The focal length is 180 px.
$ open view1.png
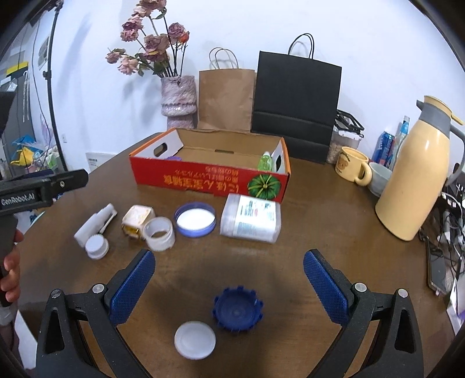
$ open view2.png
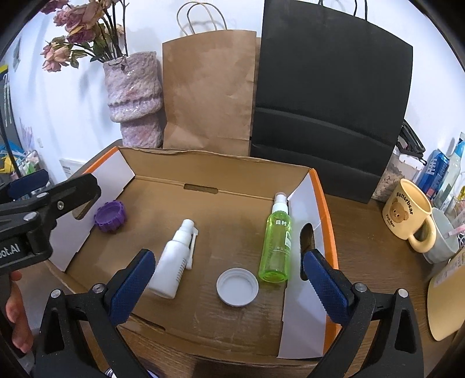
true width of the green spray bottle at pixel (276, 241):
32 millimetres
